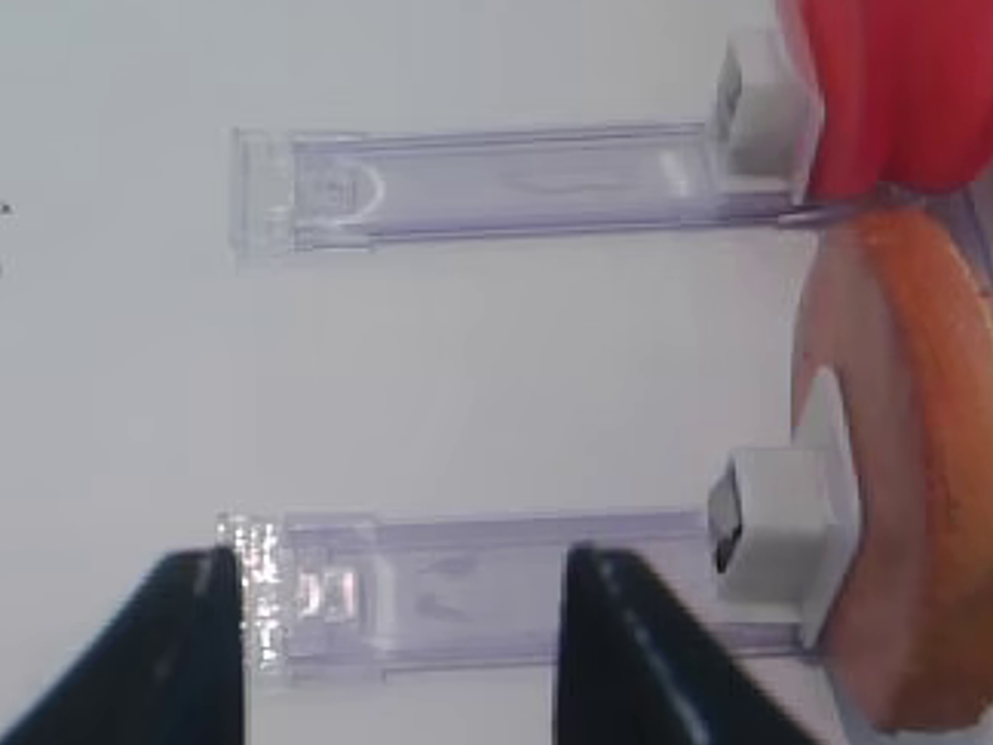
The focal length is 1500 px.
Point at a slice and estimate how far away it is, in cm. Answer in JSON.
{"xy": [933, 605], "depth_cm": 24.3}
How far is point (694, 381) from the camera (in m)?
0.355
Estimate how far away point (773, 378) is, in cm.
35.5
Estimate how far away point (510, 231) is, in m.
0.385
